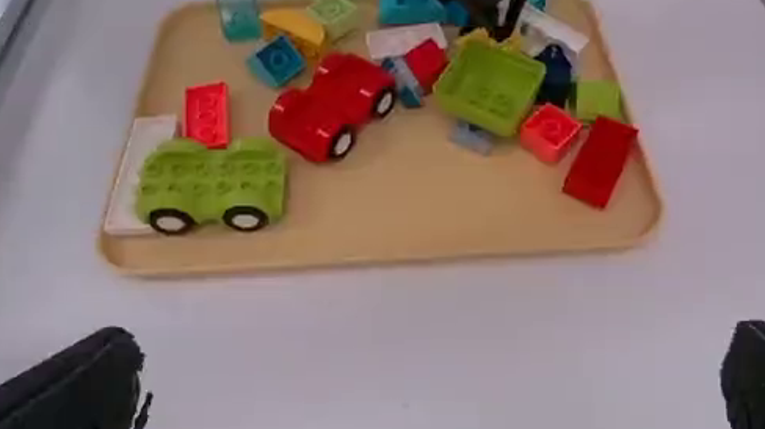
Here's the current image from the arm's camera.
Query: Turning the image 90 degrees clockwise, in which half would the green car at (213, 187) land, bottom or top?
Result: top
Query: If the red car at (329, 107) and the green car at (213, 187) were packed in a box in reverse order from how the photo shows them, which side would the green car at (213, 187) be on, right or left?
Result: right
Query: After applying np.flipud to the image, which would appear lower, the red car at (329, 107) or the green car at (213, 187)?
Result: the red car
